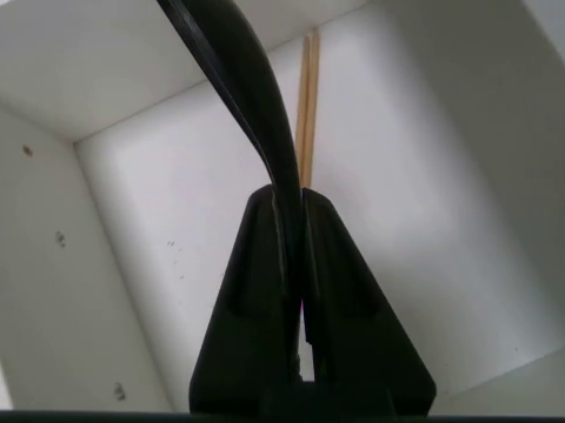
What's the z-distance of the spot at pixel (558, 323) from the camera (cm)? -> The depth is 26 cm.
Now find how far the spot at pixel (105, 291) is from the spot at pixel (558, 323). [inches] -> ~12 in
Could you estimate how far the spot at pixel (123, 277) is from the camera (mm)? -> The depth is 287 mm.
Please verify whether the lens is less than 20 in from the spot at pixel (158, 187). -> Yes
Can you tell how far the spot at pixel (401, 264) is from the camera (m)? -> About 0.27 m from the camera.
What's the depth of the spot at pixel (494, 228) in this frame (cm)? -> 27 cm.
